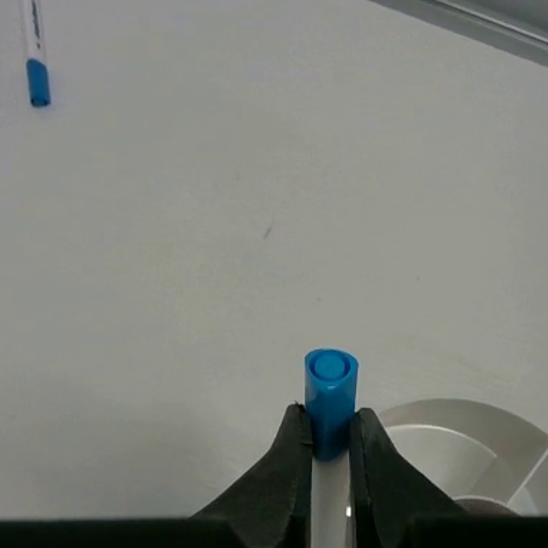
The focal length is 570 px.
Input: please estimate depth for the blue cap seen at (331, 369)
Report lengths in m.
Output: 0.124 m.
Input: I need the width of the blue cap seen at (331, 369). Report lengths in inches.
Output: 0.4 in.
